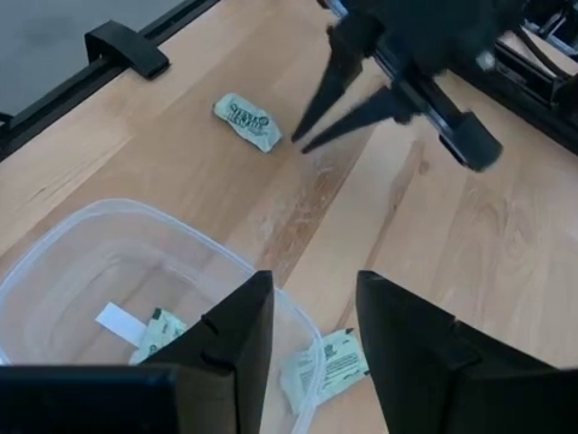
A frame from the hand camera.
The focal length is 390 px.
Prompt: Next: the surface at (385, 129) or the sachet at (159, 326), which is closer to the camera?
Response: the sachet at (159, 326)

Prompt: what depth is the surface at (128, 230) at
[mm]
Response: approximately 227 mm

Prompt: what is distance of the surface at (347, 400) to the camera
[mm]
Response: approximately 225 mm

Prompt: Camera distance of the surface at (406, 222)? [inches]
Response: approximately 11.9 in

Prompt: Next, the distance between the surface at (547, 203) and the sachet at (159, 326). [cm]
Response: approximately 35.8 cm

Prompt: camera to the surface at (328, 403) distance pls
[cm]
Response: approximately 22.1 cm

